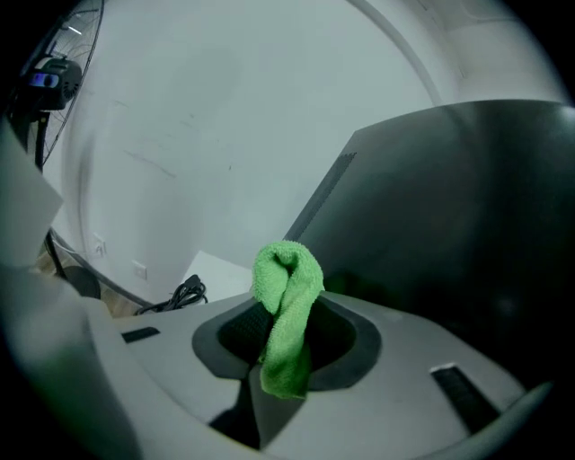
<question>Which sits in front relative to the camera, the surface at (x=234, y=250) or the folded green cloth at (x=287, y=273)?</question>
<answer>the folded green cloth at (x=287, y=273)</answer>
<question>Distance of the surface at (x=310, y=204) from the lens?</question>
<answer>25.5 cm</answer>
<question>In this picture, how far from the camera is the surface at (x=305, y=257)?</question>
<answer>8.4 cm</answer>
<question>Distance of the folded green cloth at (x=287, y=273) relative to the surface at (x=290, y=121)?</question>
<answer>46.9 cm</answer>
